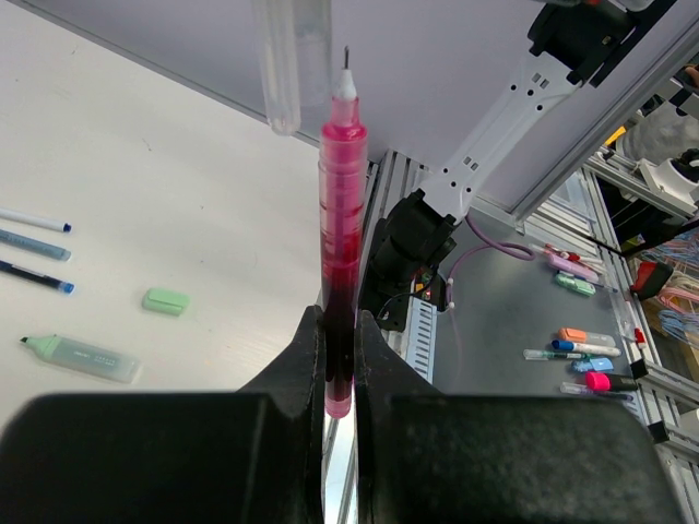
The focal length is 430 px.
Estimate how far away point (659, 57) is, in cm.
62.9
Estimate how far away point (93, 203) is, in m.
0.506
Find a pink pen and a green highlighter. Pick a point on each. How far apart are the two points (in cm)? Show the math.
Pink pen: at (343, 135), depth ≈ 8.2 cm
Green highlighter: at (164, 300), depth ≈ 45.2 cm
Difference across the image ≈ 20.7 cm
Depth difference = 45.2 − 8.2 = 37.0 cm
Total distance = √(difference across the image² + depth difference²) = √(20.7² + 37.0²) = 42.4 cm
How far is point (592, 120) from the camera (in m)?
0.713
